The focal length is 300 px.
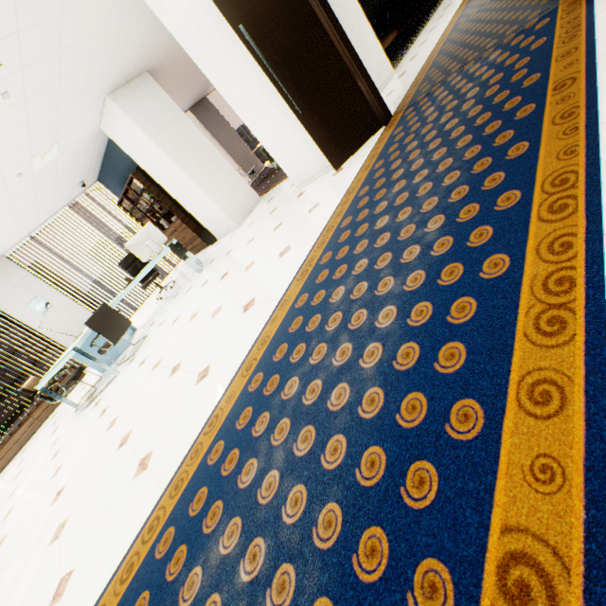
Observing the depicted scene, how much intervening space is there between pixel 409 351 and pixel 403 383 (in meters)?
0.14

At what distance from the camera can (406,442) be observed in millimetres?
1019

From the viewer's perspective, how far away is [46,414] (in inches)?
266

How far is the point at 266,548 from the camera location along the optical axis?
3.64ft

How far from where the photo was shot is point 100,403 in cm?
436

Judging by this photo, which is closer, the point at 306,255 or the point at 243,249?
the point at 306,255

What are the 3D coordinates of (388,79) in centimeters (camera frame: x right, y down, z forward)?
(164, -430, 581)

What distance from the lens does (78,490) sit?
109 inches

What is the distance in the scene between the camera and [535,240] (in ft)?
3.94

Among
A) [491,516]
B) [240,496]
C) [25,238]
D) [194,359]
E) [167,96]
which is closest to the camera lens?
[491,516]

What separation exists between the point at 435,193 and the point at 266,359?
1534mm

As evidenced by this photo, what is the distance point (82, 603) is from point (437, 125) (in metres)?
4.11

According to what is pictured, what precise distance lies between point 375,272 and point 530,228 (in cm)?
77

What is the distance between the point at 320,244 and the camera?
2.69 m

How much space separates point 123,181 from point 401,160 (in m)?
7.66

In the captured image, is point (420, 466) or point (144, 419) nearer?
point (420, 466)

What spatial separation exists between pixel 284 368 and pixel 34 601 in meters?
2.29

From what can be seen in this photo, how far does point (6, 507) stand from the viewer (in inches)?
162

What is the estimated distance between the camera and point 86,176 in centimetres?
736

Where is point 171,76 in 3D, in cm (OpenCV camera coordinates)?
(-290, -502, 670)

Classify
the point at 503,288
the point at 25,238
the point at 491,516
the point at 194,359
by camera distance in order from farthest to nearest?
the point at 25,238 → the point at 194,359 → the point at 503,288 → the point at 491,516

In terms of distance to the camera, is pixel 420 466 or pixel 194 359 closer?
pixel 420 466

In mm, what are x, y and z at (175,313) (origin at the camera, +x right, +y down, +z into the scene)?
(-2088, 179, 4969)
